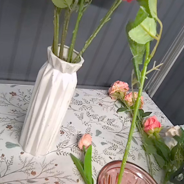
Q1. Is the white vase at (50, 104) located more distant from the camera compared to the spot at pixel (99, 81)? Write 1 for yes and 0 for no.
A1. 0

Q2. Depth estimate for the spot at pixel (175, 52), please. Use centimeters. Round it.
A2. 95 centimeters.

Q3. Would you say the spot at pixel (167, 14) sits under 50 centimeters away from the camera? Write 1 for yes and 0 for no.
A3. 0

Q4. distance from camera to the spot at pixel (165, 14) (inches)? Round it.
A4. 33 inches.

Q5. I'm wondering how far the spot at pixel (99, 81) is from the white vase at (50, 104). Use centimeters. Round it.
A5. 49 centimeters.

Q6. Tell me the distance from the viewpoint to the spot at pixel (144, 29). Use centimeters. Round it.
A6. 25 centimeters.

